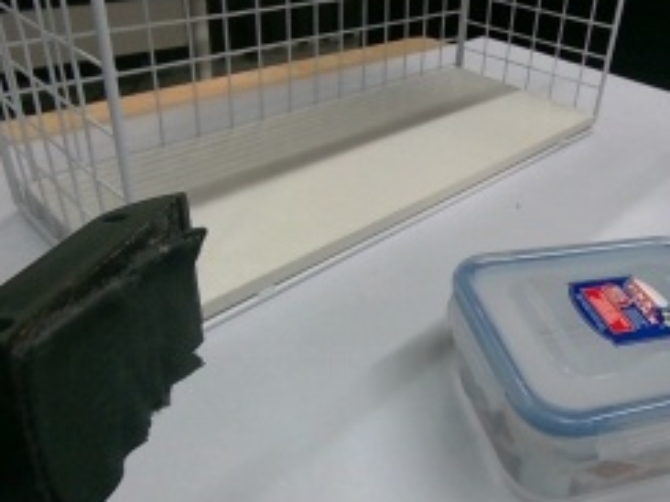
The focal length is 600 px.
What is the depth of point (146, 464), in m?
0.21
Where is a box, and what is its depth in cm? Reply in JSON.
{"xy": [630, 385], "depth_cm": 19.7}
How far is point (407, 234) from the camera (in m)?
0.35
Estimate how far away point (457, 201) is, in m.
0.39
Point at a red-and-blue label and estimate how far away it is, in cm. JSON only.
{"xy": [621, 305], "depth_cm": 23.0}
